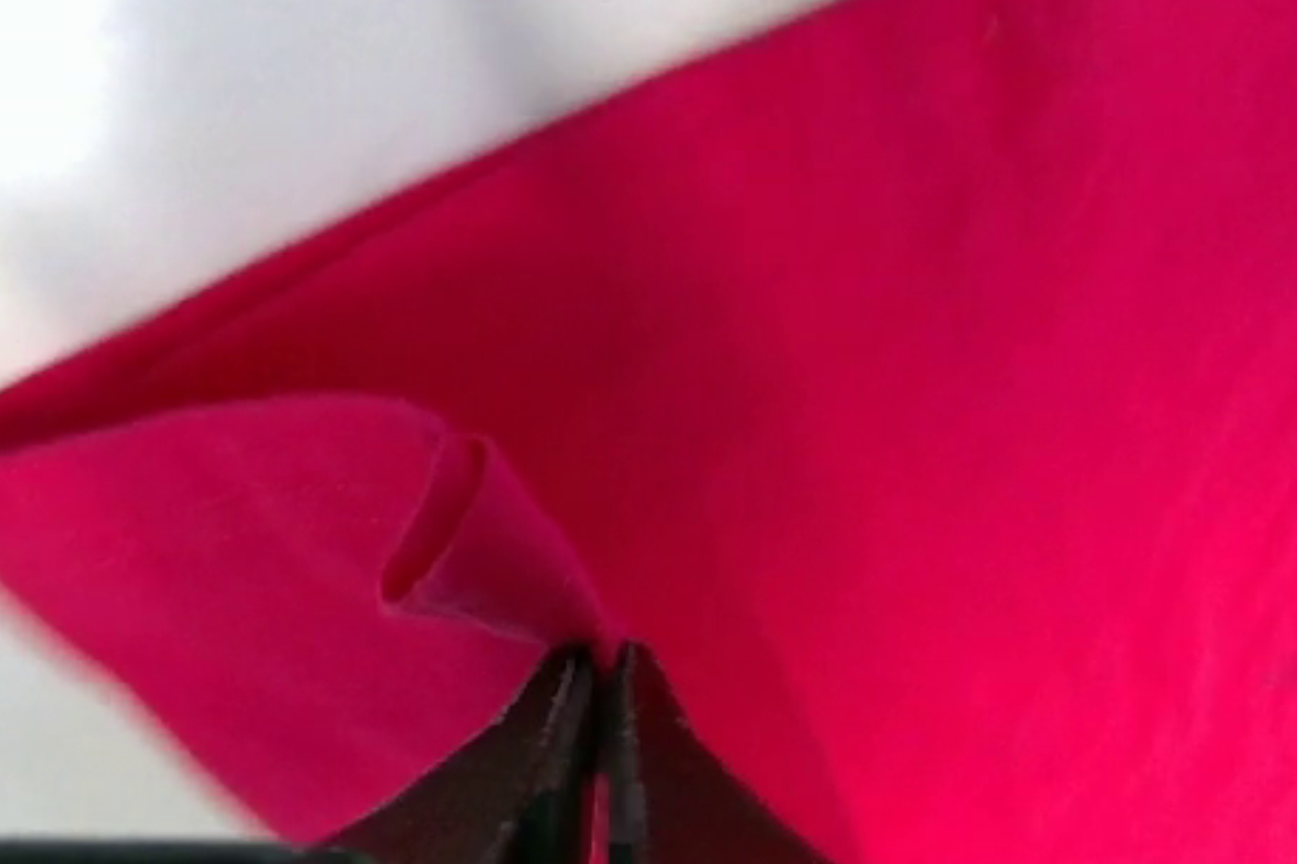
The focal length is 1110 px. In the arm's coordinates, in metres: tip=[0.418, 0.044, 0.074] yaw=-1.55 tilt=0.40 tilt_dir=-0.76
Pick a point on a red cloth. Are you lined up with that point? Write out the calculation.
Red cloth: at (1023, 361)
Spot straight below the gripper: (527, 453)
Error right in the image ≈ 0.096 m
Error up in the image ≈ 0.006 m
Image right, in the arm's axes = (cos(yaw), sin(yaw)) = (cos(-1.55), sin(-1.55)) = (0.021, -1.000)
Image up, in the arm's axes = (-sin(yaw), cos(yaw)) = (1.000, 0.021)
Move = error right × image right + error up × image up = 0.096 × (0.021, -1.000) + 0.006 × (1.000, 0.021) = (0.008, -0.096) m
Target = tip + move = (0.418, 0.044) + (0.008, -0.096) = (0.426, -0.052) m
Length of the move = √(0.008² + (-0.096)²) = 0.096 m
Lined up (within 0.02 m)? 0.096 ≥ 0.02, so no
